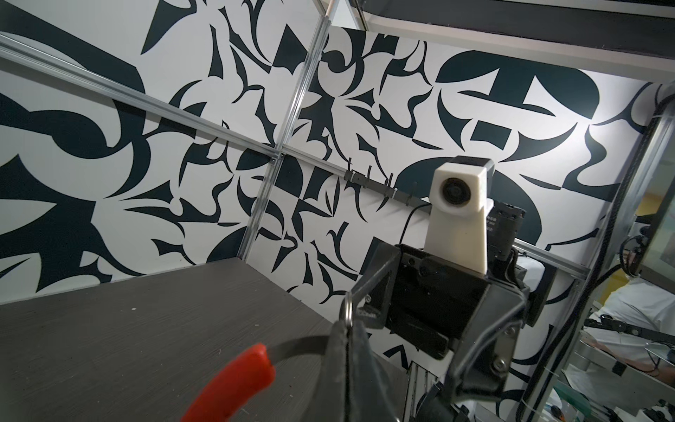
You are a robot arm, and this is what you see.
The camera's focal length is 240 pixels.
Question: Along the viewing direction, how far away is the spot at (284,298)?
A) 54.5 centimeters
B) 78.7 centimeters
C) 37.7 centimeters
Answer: B)

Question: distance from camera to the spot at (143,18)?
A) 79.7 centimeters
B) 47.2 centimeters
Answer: B)

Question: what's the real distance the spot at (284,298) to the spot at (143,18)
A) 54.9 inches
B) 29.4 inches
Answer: B)

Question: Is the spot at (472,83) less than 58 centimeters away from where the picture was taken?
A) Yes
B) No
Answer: B)

